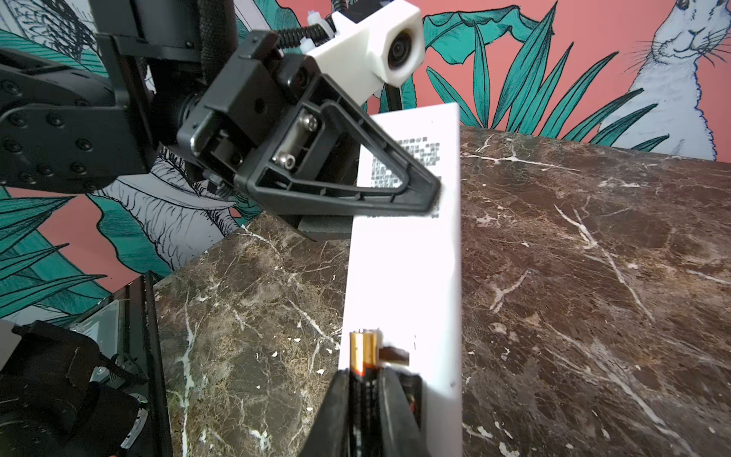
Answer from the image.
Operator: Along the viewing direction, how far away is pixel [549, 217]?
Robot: The distance between the lens and pixel [549, 217] is 35.2 centimeters.
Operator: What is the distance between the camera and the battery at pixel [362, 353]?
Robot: The camera's distance to the battery at pixel [362, 353] comes out to 8.7 centimeters.
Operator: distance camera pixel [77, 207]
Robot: Pixel [77, 207] lies at roughly 42.9 centimeters from the camera.
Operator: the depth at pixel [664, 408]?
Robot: The depth of pixel [664, 408] is 19.9 centimeters.
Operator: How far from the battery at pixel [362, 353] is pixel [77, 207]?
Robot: The direct distance between pixel [77, 207] and the battery at pixel [362, 353] works out to 59.5 centimeters.
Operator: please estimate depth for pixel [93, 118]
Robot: Pixel [93, 118] has a depth from the camera of 13.5 centimeters.
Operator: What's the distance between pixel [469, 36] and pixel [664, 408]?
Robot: The direct distance between pixel [469, 36] and pixel [664, 408] works out to 60.3 centimeters.
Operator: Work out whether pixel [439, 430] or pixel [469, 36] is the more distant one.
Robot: Checking pixel [439, 430] against pixel [469, 36], the farther from the camera turns out to be pixel [469, 36].
